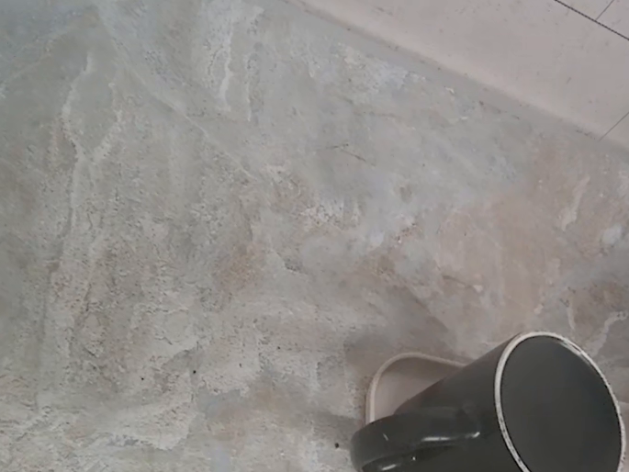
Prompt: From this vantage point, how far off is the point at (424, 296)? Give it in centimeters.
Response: roughly 40.5 cm

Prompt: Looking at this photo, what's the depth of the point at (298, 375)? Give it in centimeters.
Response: roughly 33.9 cm

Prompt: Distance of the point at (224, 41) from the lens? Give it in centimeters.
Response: roughly 43.8 cm

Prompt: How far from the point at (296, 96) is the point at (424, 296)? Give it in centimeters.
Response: roughly 15.4 cm

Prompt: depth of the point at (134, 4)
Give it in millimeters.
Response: roughly 422 mm

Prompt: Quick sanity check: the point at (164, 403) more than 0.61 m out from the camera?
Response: no

